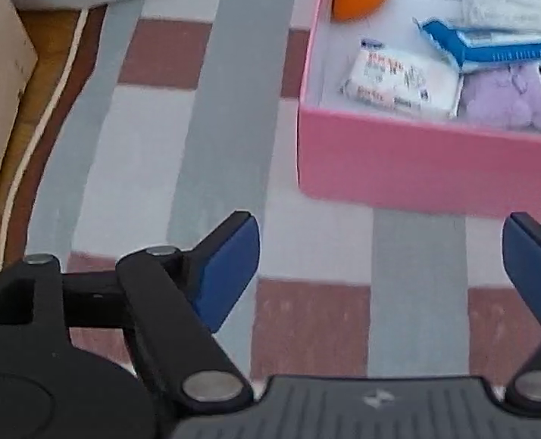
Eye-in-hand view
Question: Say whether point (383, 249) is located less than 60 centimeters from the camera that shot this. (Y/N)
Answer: Y.

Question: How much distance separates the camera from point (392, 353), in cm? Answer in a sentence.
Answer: The range from the camera to point (392, 353) is 33.9 centimeters.

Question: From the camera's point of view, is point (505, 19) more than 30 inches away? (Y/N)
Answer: N.

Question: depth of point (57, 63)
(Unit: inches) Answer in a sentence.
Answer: The estimated depth of point (57, 63) from the camera is 16.9 inches.

